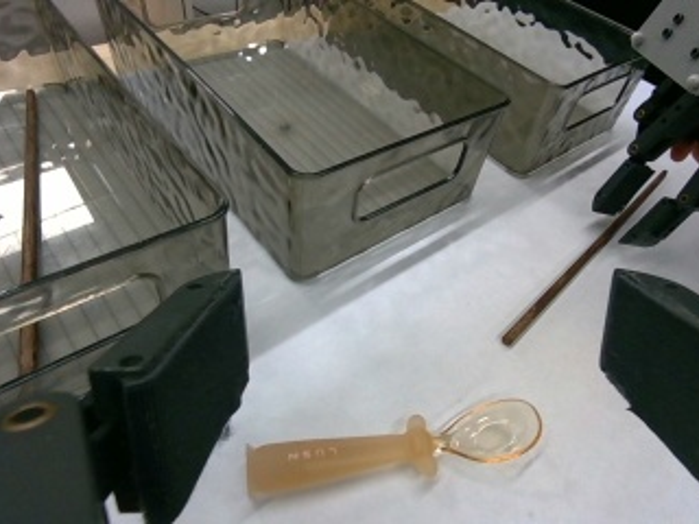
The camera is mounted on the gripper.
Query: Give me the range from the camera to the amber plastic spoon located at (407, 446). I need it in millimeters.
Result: 204mm
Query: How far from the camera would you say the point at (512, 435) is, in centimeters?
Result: 21.7cm
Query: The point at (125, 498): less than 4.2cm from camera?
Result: no
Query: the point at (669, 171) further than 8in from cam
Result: yes
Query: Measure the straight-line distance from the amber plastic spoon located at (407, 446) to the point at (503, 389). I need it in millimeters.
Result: 62mm
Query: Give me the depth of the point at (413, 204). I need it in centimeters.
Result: 28.1cm
